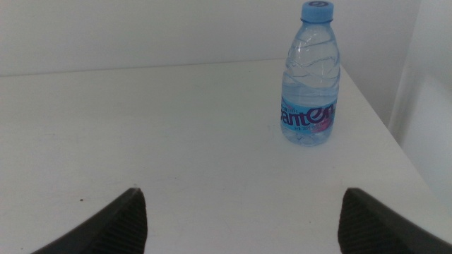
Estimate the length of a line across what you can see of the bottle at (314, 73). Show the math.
Real size: about 6.1 cm
Opposite edges: (285, 69), (339, 77)
Size in pixels = sqrt((339 - 285)^2 + (77 - 69)^2) = 55 px
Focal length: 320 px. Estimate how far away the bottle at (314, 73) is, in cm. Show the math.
Distance = focal length * real size / size in pixels = 320 * 6.1 / 55 = 35.5 cm
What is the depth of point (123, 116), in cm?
49.0
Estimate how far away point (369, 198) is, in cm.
10.6
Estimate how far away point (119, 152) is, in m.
0.416
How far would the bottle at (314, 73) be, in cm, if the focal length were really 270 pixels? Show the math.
Distance = focal length * real size / size in pixels = 270 * 6.1 / 55 = 29.9 cm
